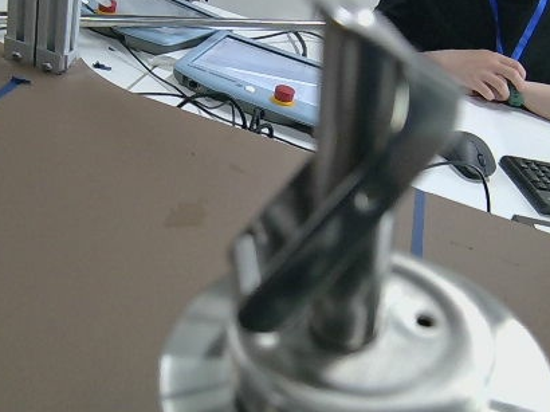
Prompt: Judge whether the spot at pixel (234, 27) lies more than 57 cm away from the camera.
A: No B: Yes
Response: B

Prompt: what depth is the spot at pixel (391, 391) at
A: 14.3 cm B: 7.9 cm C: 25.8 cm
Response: A

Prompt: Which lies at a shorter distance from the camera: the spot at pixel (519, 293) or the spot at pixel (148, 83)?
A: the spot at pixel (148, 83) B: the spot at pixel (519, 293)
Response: B

